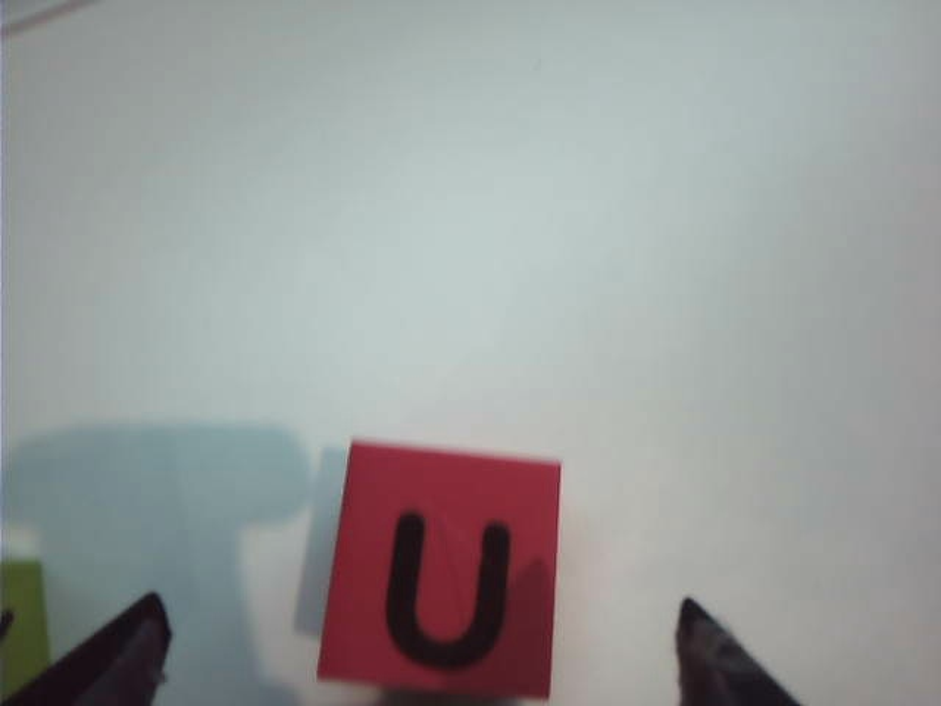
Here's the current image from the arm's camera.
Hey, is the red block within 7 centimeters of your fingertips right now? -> Yes
